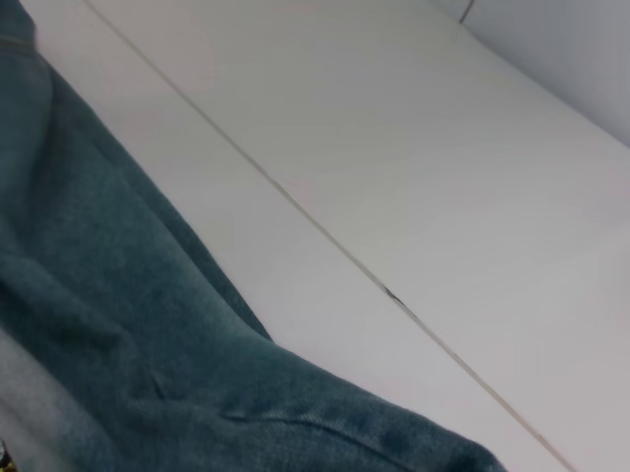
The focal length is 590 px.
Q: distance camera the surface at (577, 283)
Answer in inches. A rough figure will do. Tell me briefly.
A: The camera is 18 inches from the surface at (577, 283).
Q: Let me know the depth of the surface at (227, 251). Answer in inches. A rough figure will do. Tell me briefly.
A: Somewhere near 13 inches.
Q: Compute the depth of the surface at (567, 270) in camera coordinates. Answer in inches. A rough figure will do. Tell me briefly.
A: It's about 18 inches away.
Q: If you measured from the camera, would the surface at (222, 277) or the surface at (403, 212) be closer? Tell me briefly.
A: The surface at (222, 277).
